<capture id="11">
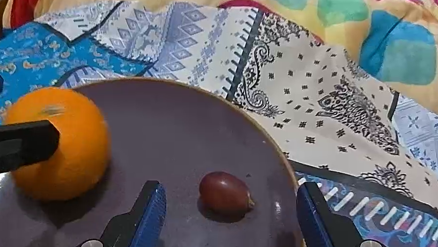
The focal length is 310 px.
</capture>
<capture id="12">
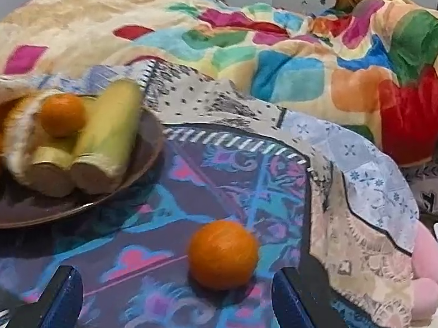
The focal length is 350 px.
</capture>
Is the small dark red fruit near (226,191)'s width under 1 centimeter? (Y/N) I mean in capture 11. N
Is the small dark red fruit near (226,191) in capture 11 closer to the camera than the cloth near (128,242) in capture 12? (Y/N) Y
